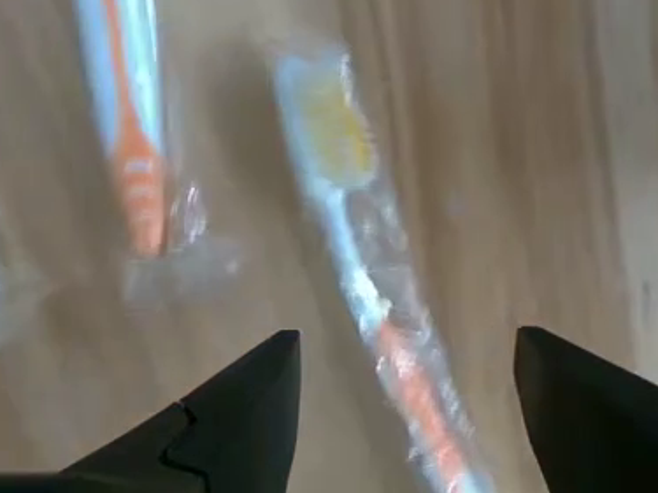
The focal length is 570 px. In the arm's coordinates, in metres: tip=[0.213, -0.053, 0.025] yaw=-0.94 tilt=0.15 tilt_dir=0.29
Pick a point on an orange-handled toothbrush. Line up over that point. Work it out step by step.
Orange-handled toothbrush: at (362, 269)
Going straight down, the gripper lands at: (397, 291)
Offset right in the picture ≈ -0.009 m
Offset up in the picture ≈ 0.006 m
Picture right, in the arm's axes = (cos(yaw), sin(yaw)) = (cos(-0.94), sin(-0.94)) = (0.590, -0.808)
Picture up, in the arm's axes = (-sin(yaw), cos(yaw)) = (0.808, 0.590)
Move = offset right × picture right + offset up × picture up = -0.009 × (0.590, -0.808) + 0.006 × (0.808, 0.590) = (0.000, 0.011) m
New position = tip + move = (0.213, -0.053) + (0.000, 0.011) = (0.213, -0.042) m
Distance to move = √(0.000² + 0.011²) = 0.011 m
Lined up before the move (within 0.02 m)? 0.011 < 0.02, so yes
